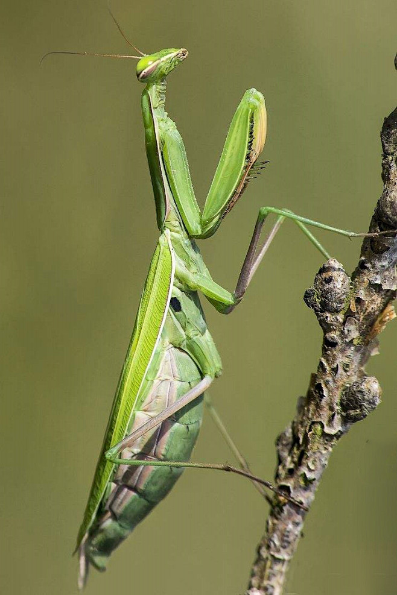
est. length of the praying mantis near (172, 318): 0.069 metres
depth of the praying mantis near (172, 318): 0.098 metres
